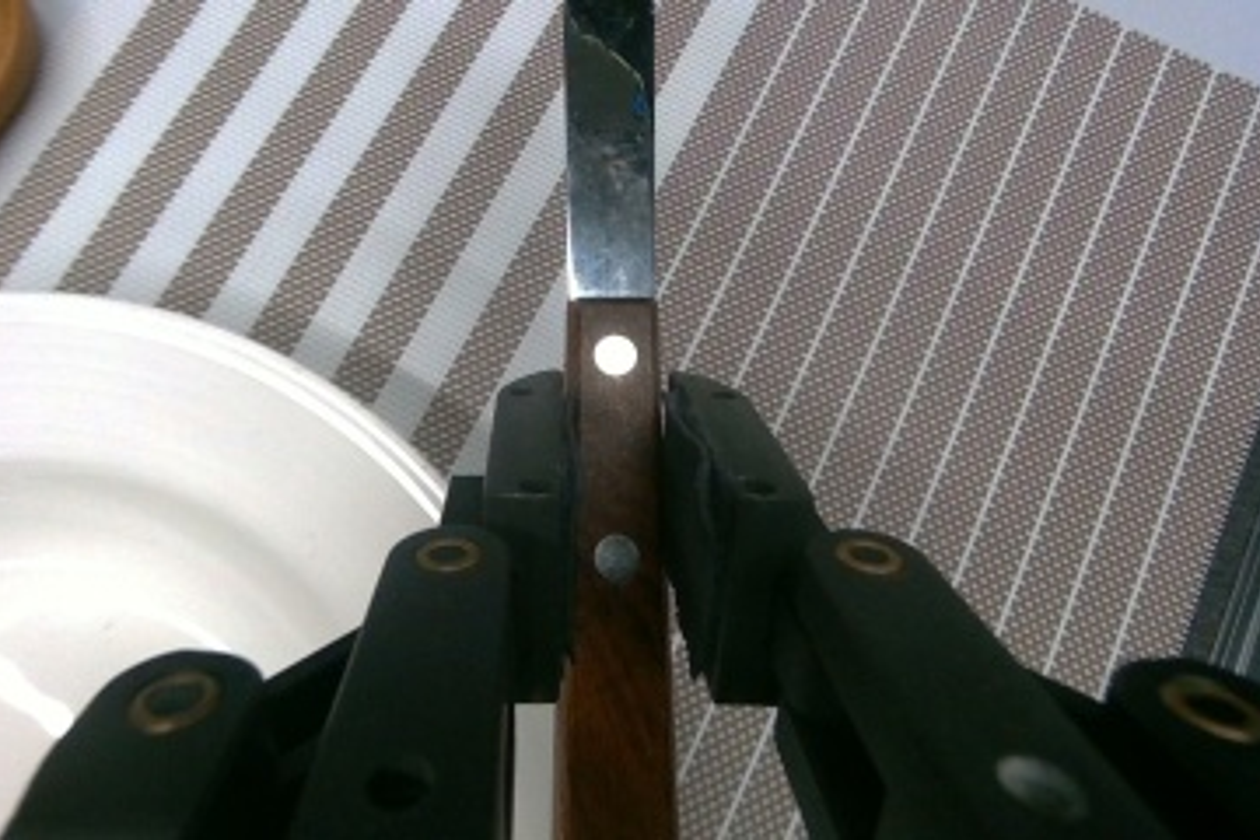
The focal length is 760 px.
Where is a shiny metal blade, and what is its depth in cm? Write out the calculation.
Location: (603, 253)
Opposite edges: (568, 150), (652, 150)
Span in the image = 652 - 568 = 84 px
Actual span: about 1.1 cm
Depth = focal length * actual span / span in the image = 760 * 1.1 / 84 = 10.0 cm
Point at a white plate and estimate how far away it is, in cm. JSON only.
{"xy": [110, 498], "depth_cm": 14.6}
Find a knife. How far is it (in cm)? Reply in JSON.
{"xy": [614, 729], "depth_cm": 8.6}
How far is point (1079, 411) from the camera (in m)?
0.179
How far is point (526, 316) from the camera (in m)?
0.177
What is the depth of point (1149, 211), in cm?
19.0
